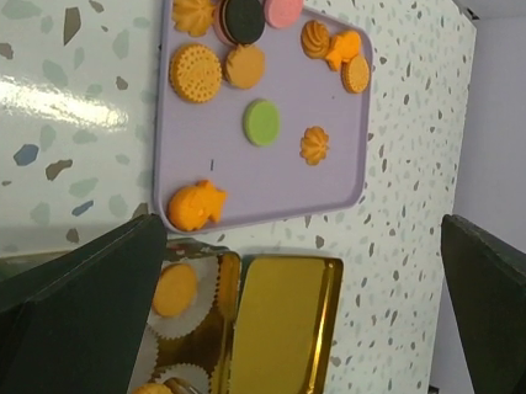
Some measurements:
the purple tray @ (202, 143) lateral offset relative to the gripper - Left by 9.8 cm
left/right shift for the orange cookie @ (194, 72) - Left by 9.8 cm
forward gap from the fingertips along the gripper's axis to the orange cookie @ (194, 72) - 22.3 cm
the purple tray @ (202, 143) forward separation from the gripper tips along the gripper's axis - 19.7 cm
